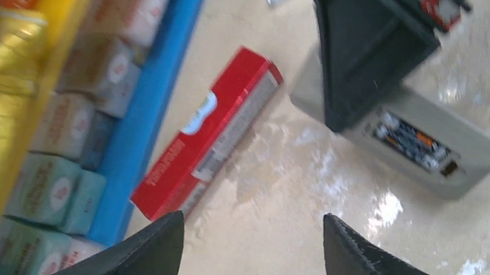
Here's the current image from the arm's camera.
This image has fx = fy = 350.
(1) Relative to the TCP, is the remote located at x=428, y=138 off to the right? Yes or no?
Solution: yes
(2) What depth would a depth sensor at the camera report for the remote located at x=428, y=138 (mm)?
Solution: 199 mm
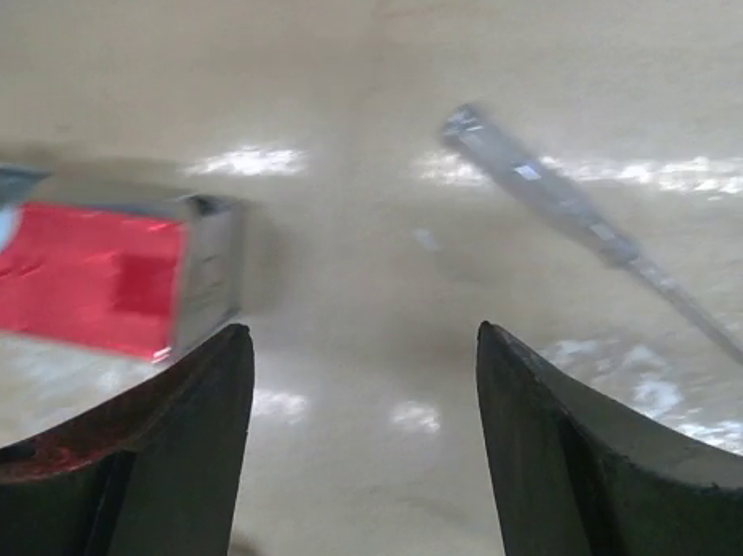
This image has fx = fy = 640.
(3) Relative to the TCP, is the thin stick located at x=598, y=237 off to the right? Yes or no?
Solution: yes
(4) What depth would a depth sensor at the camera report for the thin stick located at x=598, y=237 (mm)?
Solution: 201 mm
